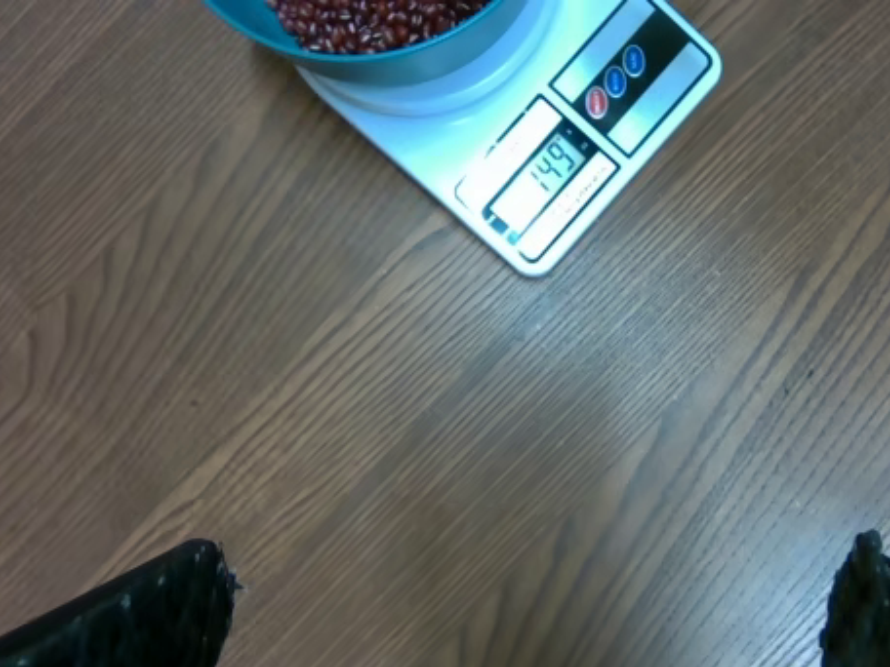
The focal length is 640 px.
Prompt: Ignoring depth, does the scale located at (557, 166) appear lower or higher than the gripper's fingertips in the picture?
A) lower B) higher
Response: B) higher

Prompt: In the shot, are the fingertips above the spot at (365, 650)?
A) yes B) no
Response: A) yes

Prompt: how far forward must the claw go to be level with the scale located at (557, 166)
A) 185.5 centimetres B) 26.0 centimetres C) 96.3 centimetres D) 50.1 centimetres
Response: B) 26.0 centimetres

